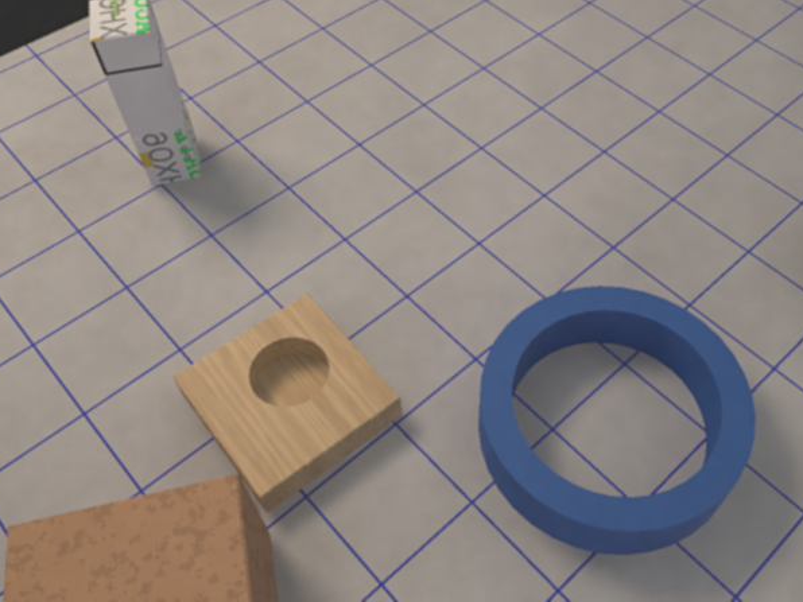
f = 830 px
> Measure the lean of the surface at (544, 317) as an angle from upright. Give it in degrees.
89 degrees
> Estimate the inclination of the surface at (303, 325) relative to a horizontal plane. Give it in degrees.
0 degrees
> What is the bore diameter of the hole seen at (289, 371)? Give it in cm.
3.1 centimetres
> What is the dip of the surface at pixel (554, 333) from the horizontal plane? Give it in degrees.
90 degrees
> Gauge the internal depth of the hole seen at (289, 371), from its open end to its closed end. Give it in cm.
1.3 centimetres
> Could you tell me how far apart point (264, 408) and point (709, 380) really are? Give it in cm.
16.6 centimetres
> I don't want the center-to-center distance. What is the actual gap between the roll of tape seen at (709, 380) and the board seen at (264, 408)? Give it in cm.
3.0 centimetres
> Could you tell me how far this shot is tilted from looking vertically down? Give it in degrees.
35 degrees
